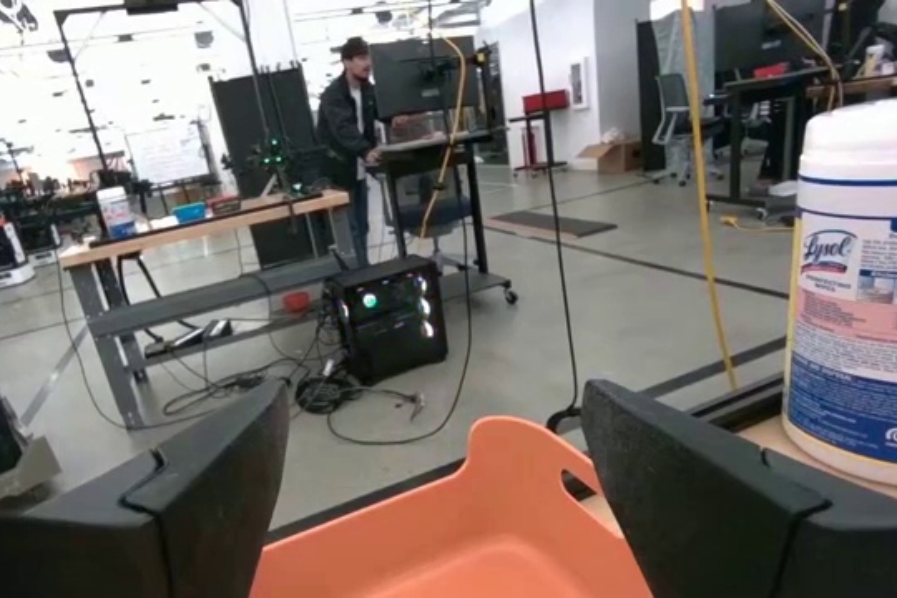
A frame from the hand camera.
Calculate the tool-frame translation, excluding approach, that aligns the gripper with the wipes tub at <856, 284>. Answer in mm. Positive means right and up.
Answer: (217, -23)
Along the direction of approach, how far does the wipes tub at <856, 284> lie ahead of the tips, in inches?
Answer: 5.8
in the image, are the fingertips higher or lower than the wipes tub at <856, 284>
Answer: lower
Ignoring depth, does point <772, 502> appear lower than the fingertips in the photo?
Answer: yes
